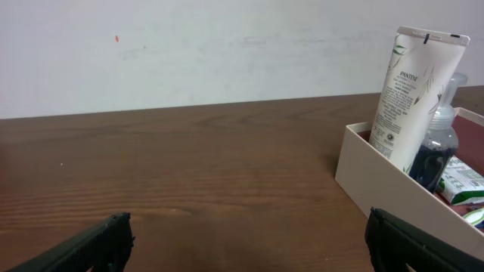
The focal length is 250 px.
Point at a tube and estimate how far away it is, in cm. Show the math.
Pixel: (409, 98)
Opposite edges: (381, 153), (435, 31)
Apparent span = sqrt((435 - 381)^2 + (153 - 31)^2) = 133 px
True span ≈ 12.6 cm
Depth = focal length * true span / apparent span = 250 * 12.6 / 133 = 23.7 cm
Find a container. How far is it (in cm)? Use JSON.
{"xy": [378, 181], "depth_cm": 27.1}
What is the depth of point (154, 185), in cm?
36.8
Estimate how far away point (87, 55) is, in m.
0.531
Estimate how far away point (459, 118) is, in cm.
34.9
